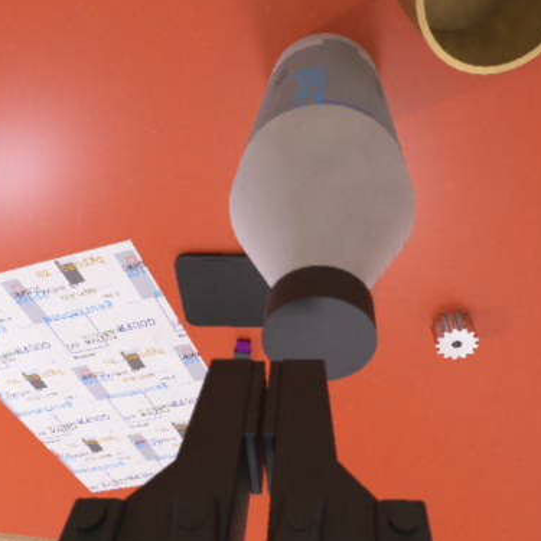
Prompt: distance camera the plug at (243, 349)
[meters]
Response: The plug at (243, 349) sits about 0.429 meters away.

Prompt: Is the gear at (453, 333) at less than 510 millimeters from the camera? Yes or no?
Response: Yes.

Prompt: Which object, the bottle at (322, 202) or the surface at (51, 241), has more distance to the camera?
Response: The surface at (51, 241), by depth.

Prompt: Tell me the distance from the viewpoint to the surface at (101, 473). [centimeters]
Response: Estimated at 57.2 centimeters.

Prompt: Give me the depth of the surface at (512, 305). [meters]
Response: Maybe 0.380 meters.

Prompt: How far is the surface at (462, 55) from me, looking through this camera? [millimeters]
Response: Close to 216 millimeters.

